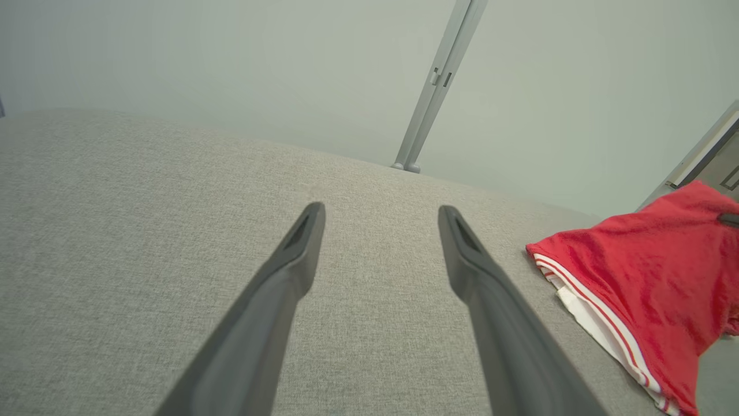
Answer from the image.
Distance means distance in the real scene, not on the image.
Question: Give me the direct distance from pixel x=267, y=285 to pixel x=305, y=141. A rough figure will do.
Answer: 68 centimetres

Question: Is pixel x=55, y=134 or is pixel x=305, y=141 the farther one from the camera?
Answer: Pixel x=305, y=141

Question: Which of pixel x=527, y=47 or pixel x=267, y=285 is the shorter distance from the camera?
Answer: Pixel x=267, y=285

Question: Order pixel x=492, y=77 and pixel x=355, y=255 by distance to the camera: which is closest?
Answer: Pixel x=355, y=255

Question: Where along the depth axis is pixel x=457, y=59, counting from the camera? A rough figure will do.
Answer: 66 centimetres

Question: Any idea how far pixel x=457, y=59 is from pixel x=55, y=134? A rough figure will do.
Answer: 71 centimetres

